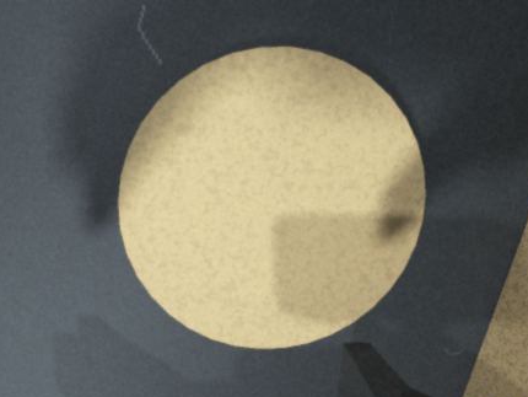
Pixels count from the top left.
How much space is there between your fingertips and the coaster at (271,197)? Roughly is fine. 58 millimeters
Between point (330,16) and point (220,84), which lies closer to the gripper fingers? point (220,84)
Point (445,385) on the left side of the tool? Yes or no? no
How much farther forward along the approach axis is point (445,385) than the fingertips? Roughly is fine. 42 millimeters
